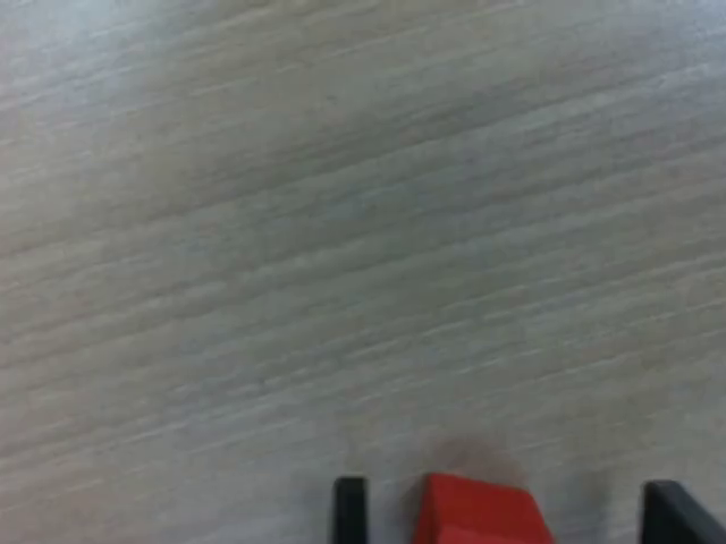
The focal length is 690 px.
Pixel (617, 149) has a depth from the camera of 0.16 meters.
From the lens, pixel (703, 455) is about 0.17 meters away.
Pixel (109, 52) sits 0.15 meters from the camera.
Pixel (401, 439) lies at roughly 0.17 meters from the camera.
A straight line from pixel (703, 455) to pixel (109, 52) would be 0.17 meters long.
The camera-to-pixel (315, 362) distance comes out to 0.16 meters.
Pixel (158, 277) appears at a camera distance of 0.16 meters.
